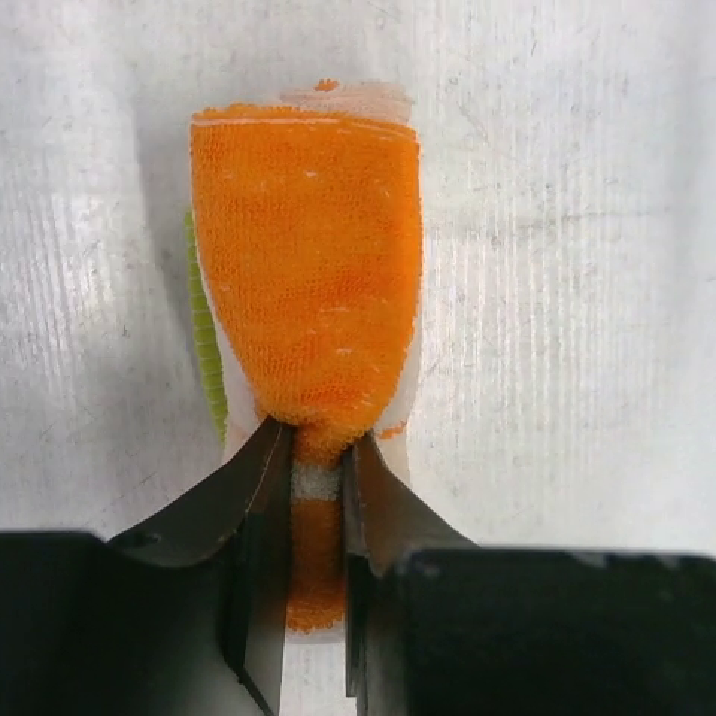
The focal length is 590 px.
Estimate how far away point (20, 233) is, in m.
0.146
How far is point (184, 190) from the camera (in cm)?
15.6
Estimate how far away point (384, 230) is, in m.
0.123
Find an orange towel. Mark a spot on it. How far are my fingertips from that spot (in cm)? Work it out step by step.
Where the fingertips would meet: at (317, 432), depth ≈ 14.9 cm
Orange towel: at (308, 269), depth ≈ 12.1 cm
Ahead = object depth − fingertip depth = 12.1 − 14.9 = -2.8 cm
Right of the fingertips ≈ -0.1 cm
Down from the fingertips ≈ -3.7 cm
Total distance = √(ahead² + right² + down²) = √((-2.8)² + (-0.1)² + (-3.7)²) = 4.6 cm
